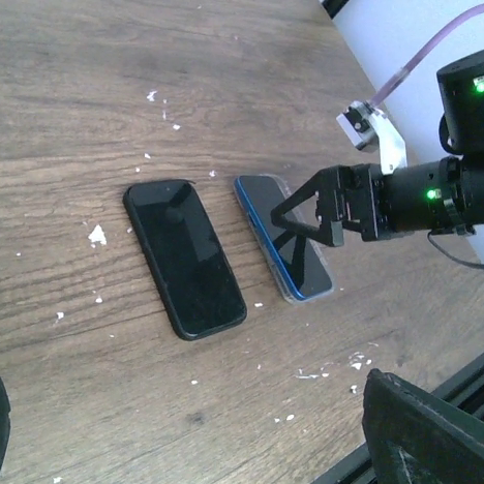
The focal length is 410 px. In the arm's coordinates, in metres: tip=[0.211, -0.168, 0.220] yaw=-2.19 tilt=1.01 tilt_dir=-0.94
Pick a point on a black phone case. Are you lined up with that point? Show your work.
Black phone case: pixel (182, 333)
Where the gripper would land if lowered vertically: (39, 446)
Offset right in the picture ~ 0.101 m
Offset up in the picture ~ 0.088 m
Picture right, in the arm's axes = (cos(yaw), sin(yaw)) = (cos(-2.19), sin(-2.19)) = (-0.580, -0.814)
Picture up, in the arm's axes = (-sin(yaw), cos(yaw)) = (0.814, -0.580)
Move = offset right * picture right + offset up * picture up = 0.101 * (-0.580, -0.814) + 0.088 * (0.814, -0.580) = (0.013, -0.133) m
Target = tip + move = (0.211, -0.168) + (0.013, -0.133) = (0.224, -0.301) m
Length of the move = sqrt(0.013**2 + (-0.133)**2) = 0.134 m
Lined up (within 0.02 m)? 0.134 >= 0.02, so no
